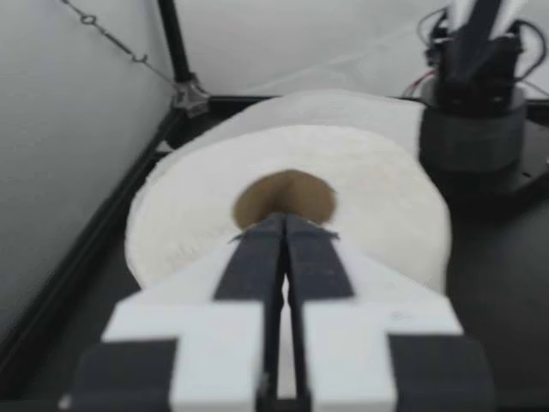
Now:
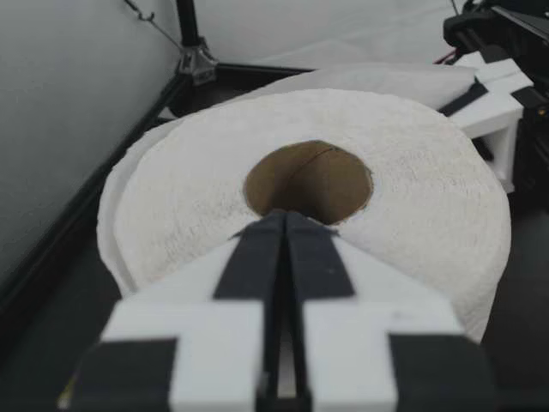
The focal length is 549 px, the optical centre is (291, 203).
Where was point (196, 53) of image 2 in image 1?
[189, 88]
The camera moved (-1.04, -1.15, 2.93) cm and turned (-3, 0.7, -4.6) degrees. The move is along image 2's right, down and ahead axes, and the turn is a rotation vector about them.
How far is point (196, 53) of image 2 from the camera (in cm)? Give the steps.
Same point in image 1: (189, 88)
Lens distortion: small
Without the rotation = (189, 88) rotated by (3, -0.7, 4.6) degrees = (192, 49)
Parallax in x = 192 − 196 = -4 px, too small to triangulate
Depth by eye ≈ 51.7 cm
